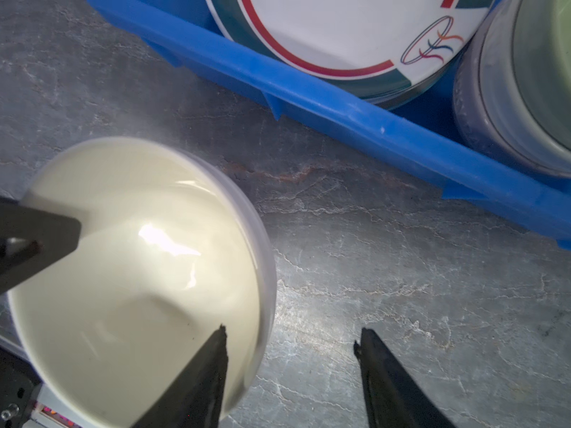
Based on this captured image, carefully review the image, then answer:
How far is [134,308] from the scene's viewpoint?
0.468 feet

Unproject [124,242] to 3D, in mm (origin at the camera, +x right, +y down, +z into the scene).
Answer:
(-92, 15, 141)

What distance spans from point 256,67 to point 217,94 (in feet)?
0.386

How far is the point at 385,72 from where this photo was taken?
158 millimetres

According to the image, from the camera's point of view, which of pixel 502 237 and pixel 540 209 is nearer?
pixel 540 209

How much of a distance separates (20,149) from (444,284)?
0.421 metres

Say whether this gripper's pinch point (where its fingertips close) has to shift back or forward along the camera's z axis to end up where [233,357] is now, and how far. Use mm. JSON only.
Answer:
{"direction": "forward", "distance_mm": 27}

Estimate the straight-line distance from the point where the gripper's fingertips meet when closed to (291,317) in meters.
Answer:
0.137

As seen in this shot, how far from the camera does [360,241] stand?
0.214m

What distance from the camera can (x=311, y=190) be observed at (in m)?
0.216

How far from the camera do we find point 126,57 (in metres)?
0.228

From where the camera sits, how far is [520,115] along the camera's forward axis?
11.1 centimetres

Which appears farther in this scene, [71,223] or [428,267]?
[428,267]

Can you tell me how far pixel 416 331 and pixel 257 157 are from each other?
20.5cm

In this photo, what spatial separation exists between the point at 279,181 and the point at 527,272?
0.743ft

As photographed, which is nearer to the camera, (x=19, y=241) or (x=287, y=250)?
(x=19, y=241)

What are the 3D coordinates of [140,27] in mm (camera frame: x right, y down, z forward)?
(-75, -91, 125)

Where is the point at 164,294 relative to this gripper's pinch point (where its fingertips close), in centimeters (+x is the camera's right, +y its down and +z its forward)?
(-7.6, -0.1, 5.6)

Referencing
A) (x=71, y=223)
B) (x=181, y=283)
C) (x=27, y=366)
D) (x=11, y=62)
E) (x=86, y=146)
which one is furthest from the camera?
(x=27, y=366)

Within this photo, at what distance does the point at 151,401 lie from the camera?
0.115m

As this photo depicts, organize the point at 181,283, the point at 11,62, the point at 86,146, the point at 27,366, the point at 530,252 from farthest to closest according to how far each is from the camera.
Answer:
the point at 27,366, the point at 11,62, the point at 530,252, the point at 181,283, the point at 86,146

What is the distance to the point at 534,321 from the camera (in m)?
0.203

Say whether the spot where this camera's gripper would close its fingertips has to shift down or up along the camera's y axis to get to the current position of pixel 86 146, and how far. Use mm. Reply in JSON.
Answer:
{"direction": "up", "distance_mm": 72}

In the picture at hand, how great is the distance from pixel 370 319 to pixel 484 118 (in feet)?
0.551

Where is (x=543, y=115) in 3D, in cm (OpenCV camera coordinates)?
(11.4, -4.1, 10.1)

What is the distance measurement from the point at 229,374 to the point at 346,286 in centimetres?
13.5

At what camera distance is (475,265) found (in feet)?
0.672
